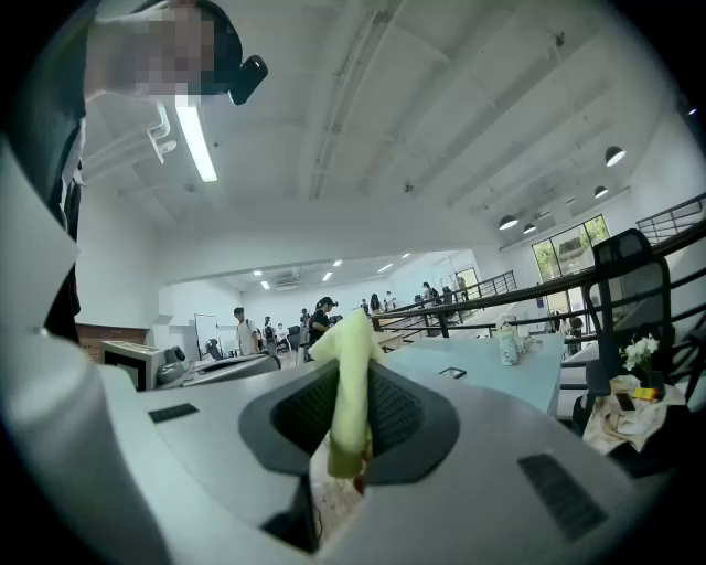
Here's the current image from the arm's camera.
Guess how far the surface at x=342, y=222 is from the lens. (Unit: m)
Approx. 3.110 meters.

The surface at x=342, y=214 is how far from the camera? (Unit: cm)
Approx. 315.0 centimeters.

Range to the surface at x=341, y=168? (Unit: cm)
Approx. 259.2 centimeters.

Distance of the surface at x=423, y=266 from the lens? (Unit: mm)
Approx. 5317 millimeters.

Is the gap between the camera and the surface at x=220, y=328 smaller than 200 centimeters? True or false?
False.

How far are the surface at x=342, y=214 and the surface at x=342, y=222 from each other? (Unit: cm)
Approx. 17.9 centimeters.

